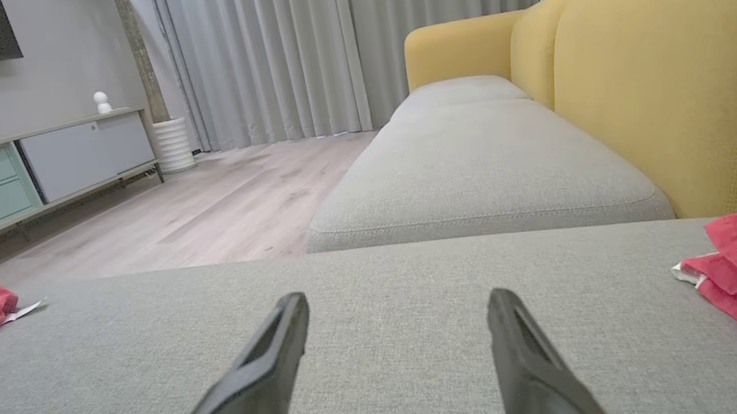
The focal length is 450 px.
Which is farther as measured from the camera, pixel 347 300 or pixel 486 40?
pixel 486 40

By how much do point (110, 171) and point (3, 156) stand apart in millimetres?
614

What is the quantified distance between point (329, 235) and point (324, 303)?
1.088ft

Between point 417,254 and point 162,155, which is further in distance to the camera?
point 162,155

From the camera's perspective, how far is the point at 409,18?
11.724 feet

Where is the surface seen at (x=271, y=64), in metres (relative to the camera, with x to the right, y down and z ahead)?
(-0.782, -1.137, 3.826)

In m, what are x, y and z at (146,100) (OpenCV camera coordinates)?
(-1.660, -0.786, 3.542)

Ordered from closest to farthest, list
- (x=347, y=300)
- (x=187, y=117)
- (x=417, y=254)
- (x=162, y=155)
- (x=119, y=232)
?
(x=347, y=300) → (x=417, y=254) → (x=119, y=232) → (x=162, y=155) → (x=187, y=117)

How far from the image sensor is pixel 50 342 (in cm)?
38.9

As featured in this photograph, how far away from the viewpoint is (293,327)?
0.310 ft

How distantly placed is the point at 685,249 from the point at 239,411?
412mm

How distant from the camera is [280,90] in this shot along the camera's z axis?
152.50 inches

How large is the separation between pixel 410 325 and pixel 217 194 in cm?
239.0

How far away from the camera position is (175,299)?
0.432 meters

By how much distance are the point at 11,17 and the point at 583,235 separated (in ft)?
10.665

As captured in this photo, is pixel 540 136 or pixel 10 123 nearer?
pixel 540 136

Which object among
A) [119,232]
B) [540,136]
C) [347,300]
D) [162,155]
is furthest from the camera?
[162,155]

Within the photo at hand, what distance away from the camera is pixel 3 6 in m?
2.473

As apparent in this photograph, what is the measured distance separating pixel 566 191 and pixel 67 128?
102.82 inches

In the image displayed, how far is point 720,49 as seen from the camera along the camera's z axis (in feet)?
1.768

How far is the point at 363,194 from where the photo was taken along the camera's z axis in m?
0.754

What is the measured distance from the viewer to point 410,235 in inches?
25.83

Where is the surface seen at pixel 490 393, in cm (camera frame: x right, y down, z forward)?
(6.8, 10.5, 23.5)
